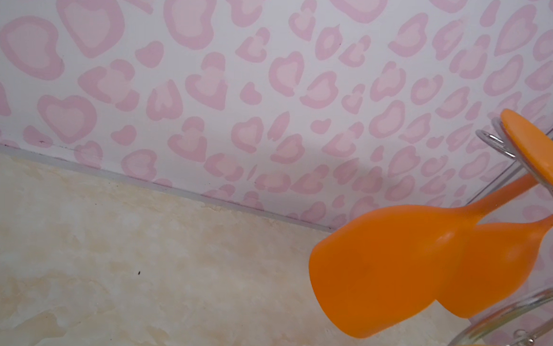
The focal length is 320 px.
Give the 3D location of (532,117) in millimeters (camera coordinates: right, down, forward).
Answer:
(528, -106, 731)

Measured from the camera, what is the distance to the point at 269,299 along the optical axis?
46.8 centimetres

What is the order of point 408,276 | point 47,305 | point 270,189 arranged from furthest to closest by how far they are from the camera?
point 270,189 → point 47,305 → point 408,276

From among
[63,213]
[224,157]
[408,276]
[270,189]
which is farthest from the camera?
[270,189]

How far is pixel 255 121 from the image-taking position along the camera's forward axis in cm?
53.2

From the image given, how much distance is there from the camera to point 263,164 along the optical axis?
588mm

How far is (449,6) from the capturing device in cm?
52.6

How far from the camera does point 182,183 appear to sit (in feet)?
1.821

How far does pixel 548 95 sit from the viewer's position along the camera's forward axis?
0.708 m

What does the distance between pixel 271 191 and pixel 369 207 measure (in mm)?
258

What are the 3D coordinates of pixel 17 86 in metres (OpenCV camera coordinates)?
(-0.336, -0.104, 0.386)

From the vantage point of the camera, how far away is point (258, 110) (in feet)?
1.710

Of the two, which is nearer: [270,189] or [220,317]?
[220,317]

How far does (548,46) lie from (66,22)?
0.777m

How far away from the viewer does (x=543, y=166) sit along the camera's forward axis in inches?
6.45

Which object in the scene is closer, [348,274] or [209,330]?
[348,274]

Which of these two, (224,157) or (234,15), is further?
(224,157)

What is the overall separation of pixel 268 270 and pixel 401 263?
0.318 metres

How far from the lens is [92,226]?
1.268ft

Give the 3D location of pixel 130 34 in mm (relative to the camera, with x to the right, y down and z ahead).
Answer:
(-188, -163, 398)

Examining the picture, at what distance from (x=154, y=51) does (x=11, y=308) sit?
1.050 feet

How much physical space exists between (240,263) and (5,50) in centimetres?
40.4

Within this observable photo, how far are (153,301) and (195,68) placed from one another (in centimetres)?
29.6
